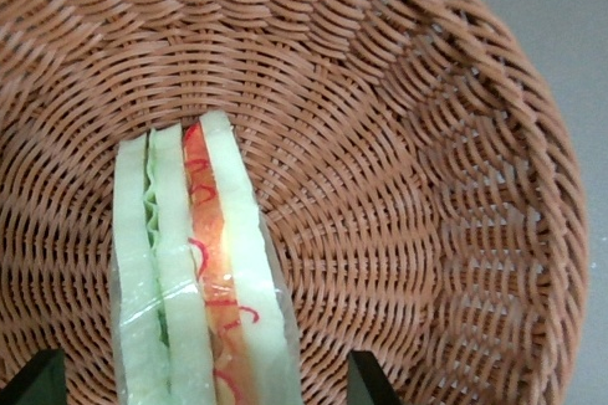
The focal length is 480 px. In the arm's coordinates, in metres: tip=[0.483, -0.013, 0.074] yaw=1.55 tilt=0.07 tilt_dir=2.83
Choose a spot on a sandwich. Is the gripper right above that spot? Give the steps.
Sandwich: pixel (204, 324)
Where the gripper would land: (210, 360)
Offset right in the picture ≈ 0.000 m
Offset up in the picture ≈ 0.020 m
Picture right, in the arm's axes = (cos(yaw), sin(yaw)) = (cos(1.55), sin(1.55)) = (0.021, 1.000)
Picture up, in the arm's axes = (-sin(yaw), cos(yaw)) = (-1.000, 0.021)
Move = offset right * picture right + offset up * picture up = 0.000 * (0.021, 1.000) + 0.020 * (-1.000, 0.021) = (-0.020, 0.000) m
Goal = tip + move = (0.483, -0.013) + (-0.020, 0.000) = (0.463, -0.013) m
Distance to move = sqrt((-0.020)^2 + 0.000^2) = 0.02000 m
Lined up (within 0.02 m)? 0.02000 >= 0.02, so no
